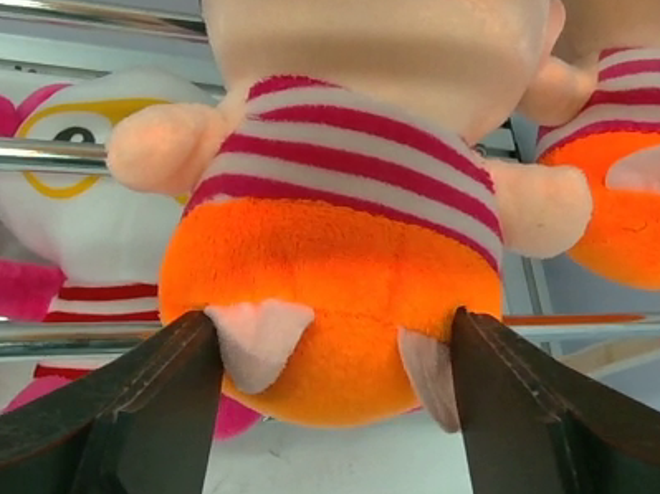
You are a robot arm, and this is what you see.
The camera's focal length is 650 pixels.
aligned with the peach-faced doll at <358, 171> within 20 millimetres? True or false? False
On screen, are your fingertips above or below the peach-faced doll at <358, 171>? Below
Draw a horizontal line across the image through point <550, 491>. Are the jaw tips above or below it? Above
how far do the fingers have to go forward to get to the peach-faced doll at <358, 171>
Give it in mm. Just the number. 16
